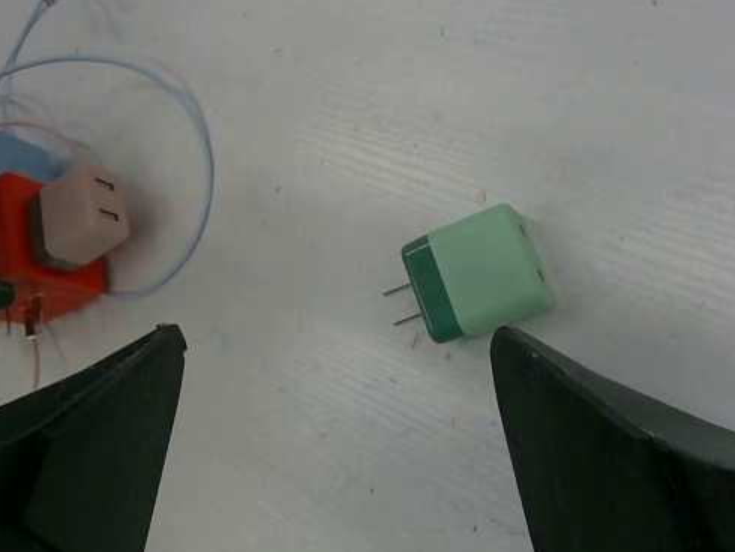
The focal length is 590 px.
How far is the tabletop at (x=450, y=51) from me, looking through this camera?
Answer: 25.2cm, roughly.
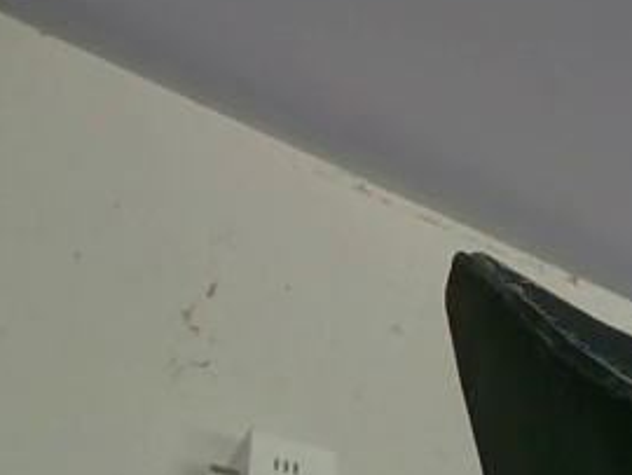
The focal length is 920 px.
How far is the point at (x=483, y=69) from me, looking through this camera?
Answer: 82.0cm, roughly.
